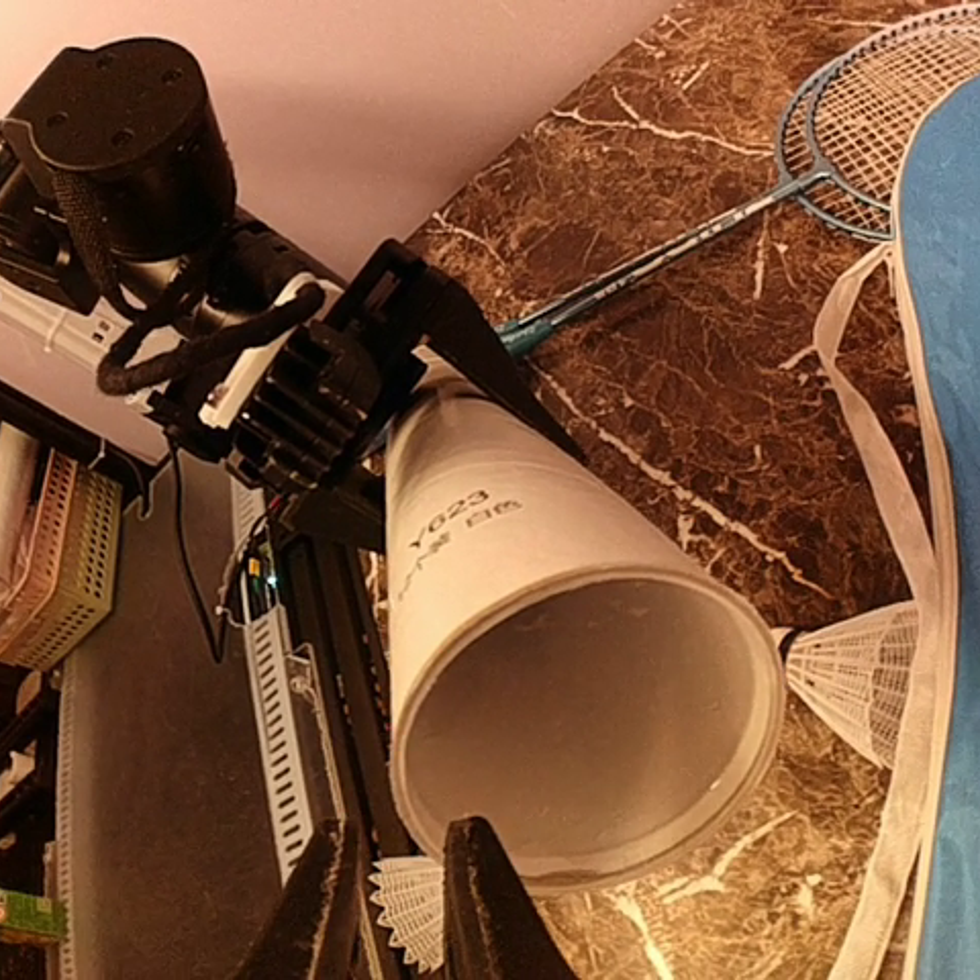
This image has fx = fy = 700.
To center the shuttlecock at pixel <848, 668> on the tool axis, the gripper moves 16.2 cm right and 6.3 cm down.
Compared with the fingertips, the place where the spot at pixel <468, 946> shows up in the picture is lower.
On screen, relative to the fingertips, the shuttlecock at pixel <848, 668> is higher.
